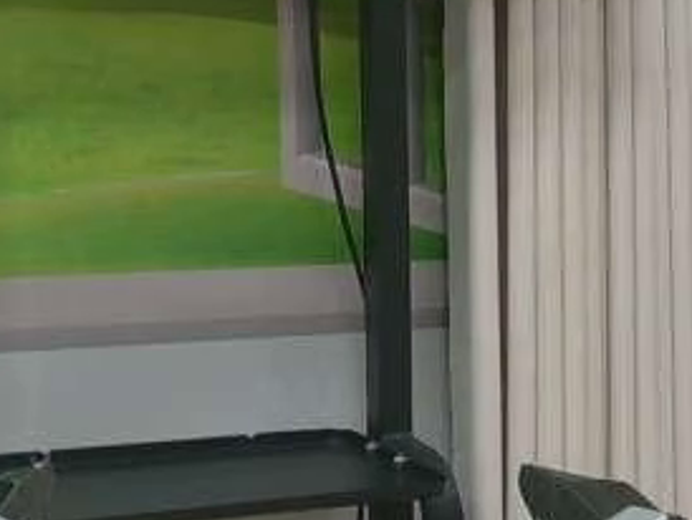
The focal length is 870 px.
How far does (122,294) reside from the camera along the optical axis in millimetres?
871

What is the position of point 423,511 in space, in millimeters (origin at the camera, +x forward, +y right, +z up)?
(814, 67, -231)

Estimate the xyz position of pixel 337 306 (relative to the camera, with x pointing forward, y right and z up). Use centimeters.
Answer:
(94.7, -1.3, -5.0)

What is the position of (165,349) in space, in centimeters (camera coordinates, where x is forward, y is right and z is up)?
(88.8, -18.9, -9.2)

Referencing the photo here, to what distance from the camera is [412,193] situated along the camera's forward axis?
3.166 ft

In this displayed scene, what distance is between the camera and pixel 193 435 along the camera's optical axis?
90.4cm

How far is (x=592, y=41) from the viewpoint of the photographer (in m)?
0.929

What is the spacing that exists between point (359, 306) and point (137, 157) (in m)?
0.287

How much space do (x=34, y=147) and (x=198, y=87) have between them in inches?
7.03

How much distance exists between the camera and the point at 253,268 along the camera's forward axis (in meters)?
0.914

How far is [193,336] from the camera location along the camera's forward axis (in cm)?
89.7

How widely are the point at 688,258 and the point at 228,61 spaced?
1.743ft

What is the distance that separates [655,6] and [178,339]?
0.612 meters

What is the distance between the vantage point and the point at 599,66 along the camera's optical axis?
3.061 ft

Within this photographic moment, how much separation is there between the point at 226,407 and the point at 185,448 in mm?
79

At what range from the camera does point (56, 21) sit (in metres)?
0.837

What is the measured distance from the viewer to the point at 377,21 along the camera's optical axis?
86.5 cm

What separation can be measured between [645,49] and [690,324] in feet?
0.973
